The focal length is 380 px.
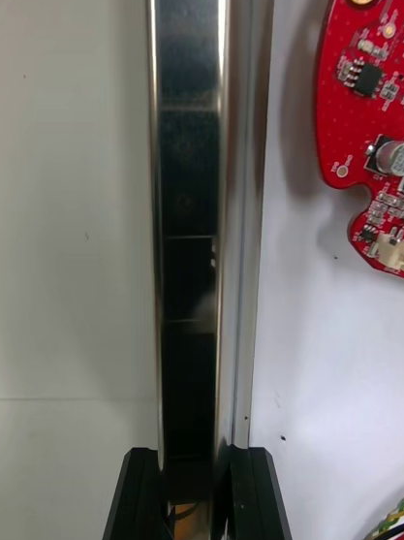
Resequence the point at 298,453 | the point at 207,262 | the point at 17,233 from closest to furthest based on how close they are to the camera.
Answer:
the point at 207,262 → the point at 17,233 → the point at 298,453

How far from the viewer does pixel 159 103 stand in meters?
0.058

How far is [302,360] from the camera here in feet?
0.336

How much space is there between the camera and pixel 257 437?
11.1 centimetres

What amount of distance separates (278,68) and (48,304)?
78 millimetres

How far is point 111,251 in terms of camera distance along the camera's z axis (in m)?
0.094

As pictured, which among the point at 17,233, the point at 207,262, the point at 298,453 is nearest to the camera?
the point at 207,262

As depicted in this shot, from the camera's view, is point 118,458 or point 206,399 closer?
point 206,399

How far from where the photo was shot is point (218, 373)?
74 mm

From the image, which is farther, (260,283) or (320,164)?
(260,283)

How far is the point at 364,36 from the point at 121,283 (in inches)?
2.86

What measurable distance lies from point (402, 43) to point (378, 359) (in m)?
0.074

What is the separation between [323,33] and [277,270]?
5.0 centimetres

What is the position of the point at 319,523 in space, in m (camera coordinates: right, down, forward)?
(0.038, 0.082, 0.122)

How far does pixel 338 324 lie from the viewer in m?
0.099

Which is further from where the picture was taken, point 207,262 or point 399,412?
point 399,412

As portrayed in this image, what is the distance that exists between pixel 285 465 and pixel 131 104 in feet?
0.354

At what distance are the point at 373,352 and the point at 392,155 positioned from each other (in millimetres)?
54

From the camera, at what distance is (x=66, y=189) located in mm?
89

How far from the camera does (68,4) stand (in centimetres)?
7.7

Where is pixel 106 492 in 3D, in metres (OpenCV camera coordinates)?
(-0.031, 0.071, 0.120)

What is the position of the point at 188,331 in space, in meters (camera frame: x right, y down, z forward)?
(-0.002, 0.011, 0.070)

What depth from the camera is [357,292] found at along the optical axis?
0.316 ft
